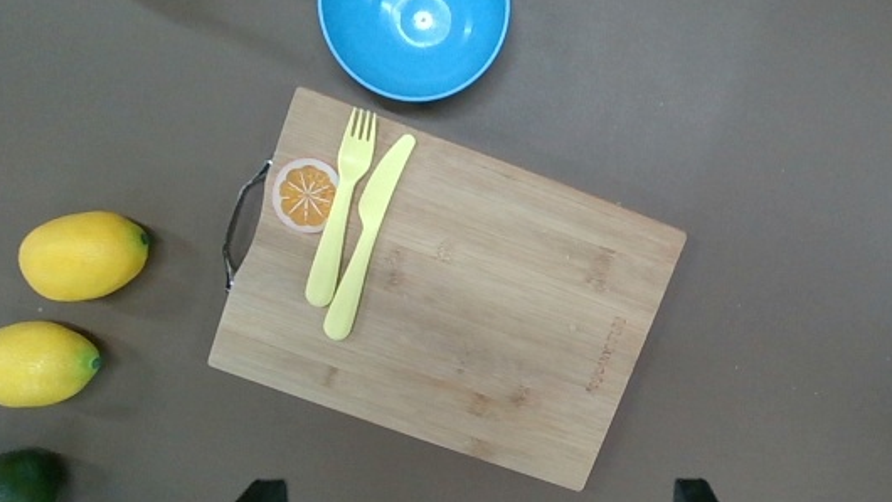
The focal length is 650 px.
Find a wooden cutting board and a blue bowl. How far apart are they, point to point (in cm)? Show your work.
Wooden cutting board: pixel (468, 317), depth ~ 53.2 cm
Blue bowl: pixel (416, 2), depth ~ 50.0 cm
Offset across the image ~ 24.8 cm
Depth offset = 53.2 - 50.0 = 3.2 cm
Straight-line distance = sqrt(offset across the image**2 + depth offset**2) = sqrt(24.8**2 + 3.2**2) = 25.0 cm
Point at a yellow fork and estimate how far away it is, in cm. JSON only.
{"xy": [340, 213], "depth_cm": 51.2}
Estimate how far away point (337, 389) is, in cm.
54.0
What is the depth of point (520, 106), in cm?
52.4
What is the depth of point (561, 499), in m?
0.570
